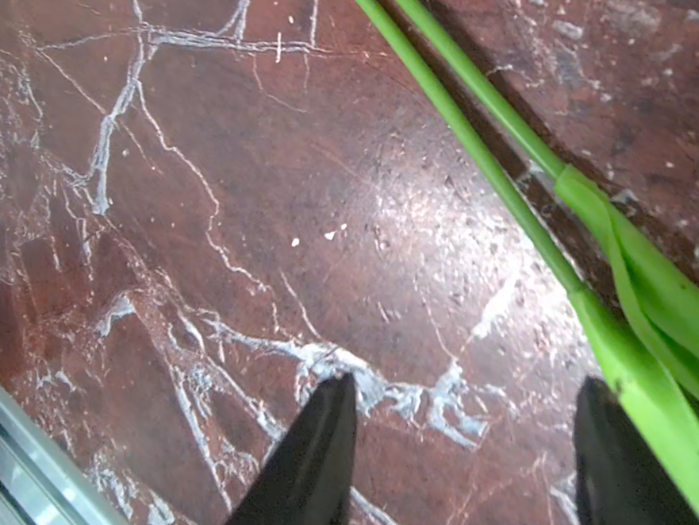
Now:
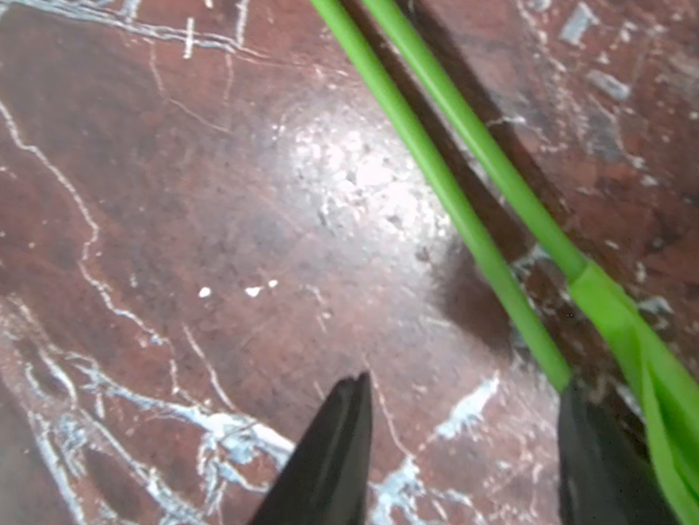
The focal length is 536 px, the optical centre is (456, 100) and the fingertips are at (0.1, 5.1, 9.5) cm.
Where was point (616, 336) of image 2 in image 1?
[597, 227]
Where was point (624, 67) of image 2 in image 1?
[576, 14]
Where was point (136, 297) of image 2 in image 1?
[247, 254]
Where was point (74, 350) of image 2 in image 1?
[202, 307]
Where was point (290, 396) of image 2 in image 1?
[361, 320]
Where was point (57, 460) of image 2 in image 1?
[190, 405]
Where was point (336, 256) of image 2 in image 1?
[388, 195]
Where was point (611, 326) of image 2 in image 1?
[593, 219]
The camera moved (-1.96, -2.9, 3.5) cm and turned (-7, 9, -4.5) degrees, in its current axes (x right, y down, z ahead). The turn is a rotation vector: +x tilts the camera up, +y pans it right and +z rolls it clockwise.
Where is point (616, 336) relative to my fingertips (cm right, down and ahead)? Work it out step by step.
In image 1: (597, 227)
Lens distortion: small
Without the rotation = (597, 227) rotated by (7, -9, 4.5) degrees = (501, 164)
Shift in y = 164 - 336 = -172 px
Pixels from centre = 164 - 100 = 64 px
Depth = (focal length * move down - pixels from centre * move ahead) / shift = (536 * (-2.9) - 64 * 3.5) / (-172) = (-1554.4 - 224) / (-172) = -1778.4 / (-172) = 10.3 cm
Right of the camera ≈ 3.1 cm
Down from the camera ≈ 4.2 cm
Offset = (right, down, depth) - fingertips = (3.1, 4.2, 10.3) - (0.1, 5.1, 9.5) = (3.0, -0.9, 0.8) cm
Would closing now pinch that exact spot? maybe
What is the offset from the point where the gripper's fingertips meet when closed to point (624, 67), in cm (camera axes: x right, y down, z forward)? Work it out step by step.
In image 1: (576, 14)
Lens distortion: small
Without the rotation = (576, 14) rotated by (7, -9, 4.5) degrees = (501, -45)
Shift in x = 501 - 624 = -123 px
Pixels from centre = 501 - 456 = 45 px
Depth = (focal length * move right - pixels from centre * move ahead) / shift = (536 * (-1.96) - 45 * 3.5) / (-123) = (-1050.56 - 157.5) / (-123) = -1208.06 / (-123) = 9.8 cm
Right of the camera = (x - centre x) * depth / focal length = (624 - 456) * 9.8 / 536 = 3.1 cm
Down from the camera = (y - centre y) * depth / focal length = (67 - 100) * 9.8 / 536 = -0.6 cm
Offset = (right, down, depth) - fingertips = (3.1, -0.6, 9.8) - (0.1, 5.1, 9.5) = (3.0, -5.7, 0.3) cm
Would closing now pinch that exact spot? no
